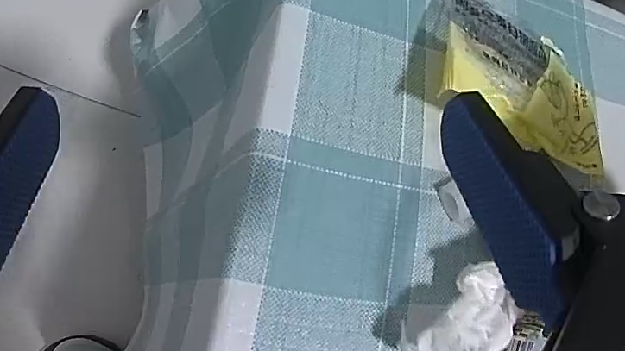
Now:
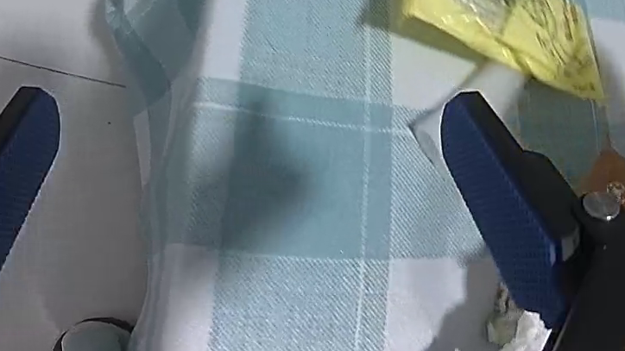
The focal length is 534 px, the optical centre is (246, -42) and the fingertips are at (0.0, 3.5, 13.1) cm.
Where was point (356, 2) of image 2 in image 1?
[396, 70]
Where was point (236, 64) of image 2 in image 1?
[289, 119]
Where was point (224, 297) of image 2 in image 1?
[264, 329]
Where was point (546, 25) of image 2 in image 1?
[560, 106]
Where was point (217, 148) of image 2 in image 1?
[267, 195]
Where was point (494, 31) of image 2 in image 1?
[516, 109]
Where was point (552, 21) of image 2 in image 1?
[565, 102]
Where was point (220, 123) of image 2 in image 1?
[272, 172]
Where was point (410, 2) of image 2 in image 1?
[450, 77]
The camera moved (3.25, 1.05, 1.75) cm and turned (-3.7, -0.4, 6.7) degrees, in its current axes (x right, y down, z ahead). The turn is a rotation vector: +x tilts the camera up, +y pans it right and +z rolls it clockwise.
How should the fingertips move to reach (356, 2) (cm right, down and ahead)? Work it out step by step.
Same point in image 1: (396, 70)
Lens distortion: too large to triangulate
Depth ≈ 24.8 cm
Right of the camera = (x - centre x) × depth / focal length = (356 - 246) × 24.8 / 534 = 5.1 cm
Down from the camera = (y - centre y) × depth / focal length = (2 - (-42)) × 24.8 / 534 = 2.0 cm
From the fingertips = (right, down, depth) - fingertips = (5.1, 2.0, 24.8) - (0.0, 3.5, 13.1) = (5.1, -1.5, 11.7) cm
Between the fingers? no
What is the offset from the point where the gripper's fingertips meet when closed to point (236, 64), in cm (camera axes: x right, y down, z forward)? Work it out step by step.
Same point in image 1: (289, 119)
Lens distortion: small
With the camera's turn undone = (289, 119) rotated by (3.7, 0.4, -6.7) degrees = (308, 76)
Shift in x = 308 - 236 = 72 px
Pixels from centre = 308 - 246 = 62 px
Depth = (focal length × move right - pixels from centre × move ahead) / shift = (534 × 3.25 - 62 × 1.75) / 72 = (1735.5 - 108.5) / 72 = 1627 / 72 = 22.6 cm
Right of the camera = (x - centre x) × depth / focal length = (236 - 246) × 22.6 / 534 = -0.4 cm
Down from the camera = (y - centre y) × depth / focal length = (64 - (-42)) × 22.6 / 534 = 4.5 cm
From the fingertips = (right, down, depth) - fingertips = (-0.4, 4.5, 22.6) - (0.0, 3.5, 13.1) = (-0.4, 1.0, 9.5) cm
Between the fingers? no
